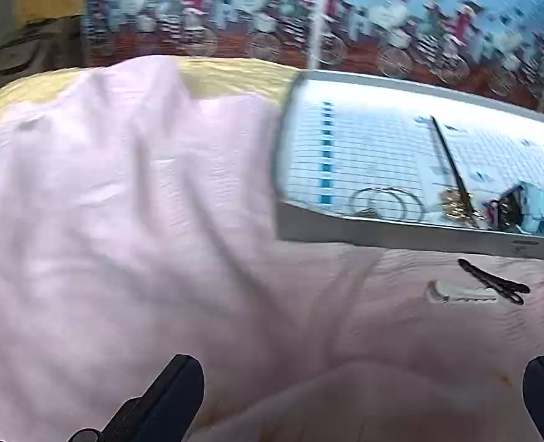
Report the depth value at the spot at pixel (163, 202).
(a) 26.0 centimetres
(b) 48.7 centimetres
a
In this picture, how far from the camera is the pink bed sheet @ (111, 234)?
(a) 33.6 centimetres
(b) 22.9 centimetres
b
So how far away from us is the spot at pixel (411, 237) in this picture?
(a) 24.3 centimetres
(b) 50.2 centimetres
a
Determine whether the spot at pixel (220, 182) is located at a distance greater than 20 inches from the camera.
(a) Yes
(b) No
b
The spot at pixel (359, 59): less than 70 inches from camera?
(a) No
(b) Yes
b
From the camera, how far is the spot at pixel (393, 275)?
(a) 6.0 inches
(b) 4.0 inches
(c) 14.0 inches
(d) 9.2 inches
d
